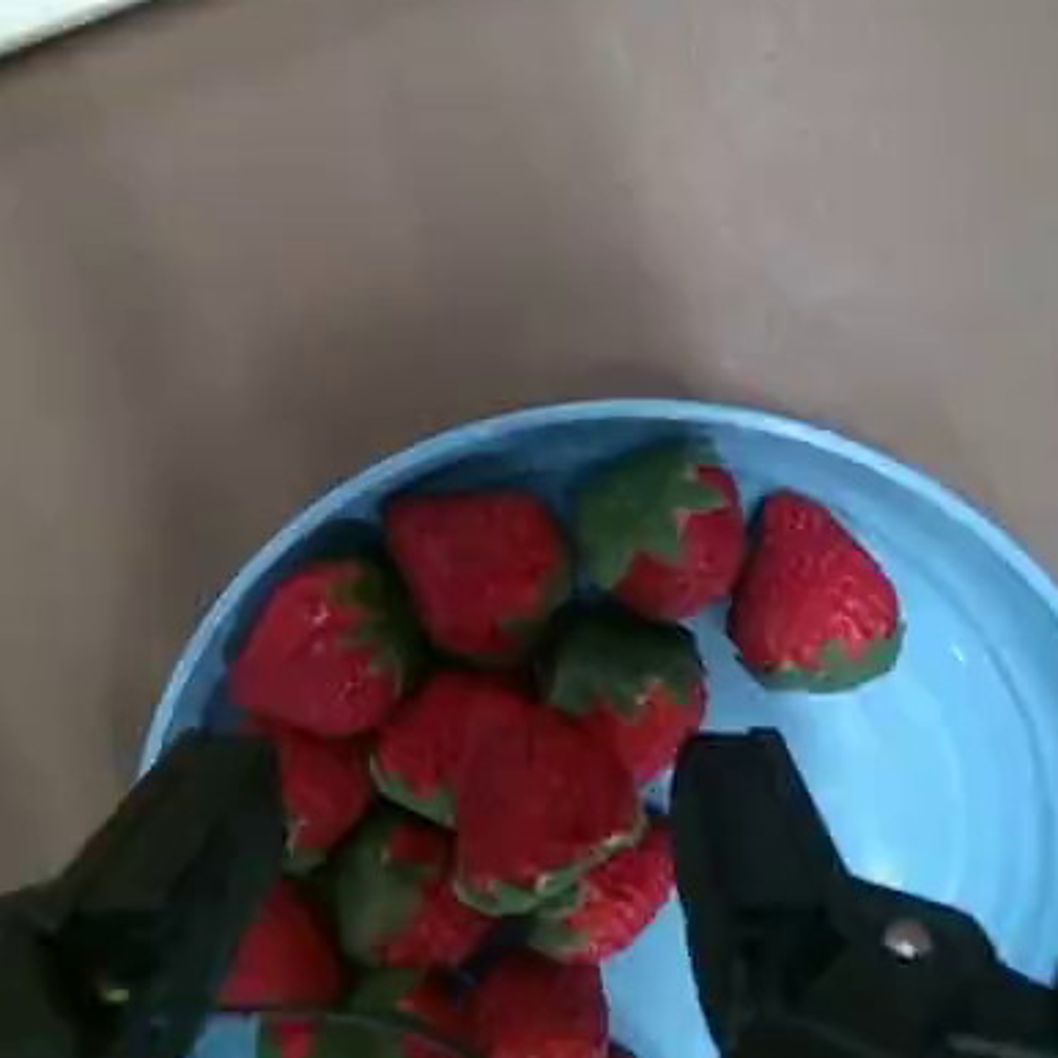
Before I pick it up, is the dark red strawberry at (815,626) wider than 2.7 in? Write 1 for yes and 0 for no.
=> 0
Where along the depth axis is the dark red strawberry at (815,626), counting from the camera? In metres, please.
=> Around 0.185 m.
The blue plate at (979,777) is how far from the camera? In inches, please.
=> Approximately 8.4 in.
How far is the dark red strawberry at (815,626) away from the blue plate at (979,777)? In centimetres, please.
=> Roughly 6.2 cm in a straight line.
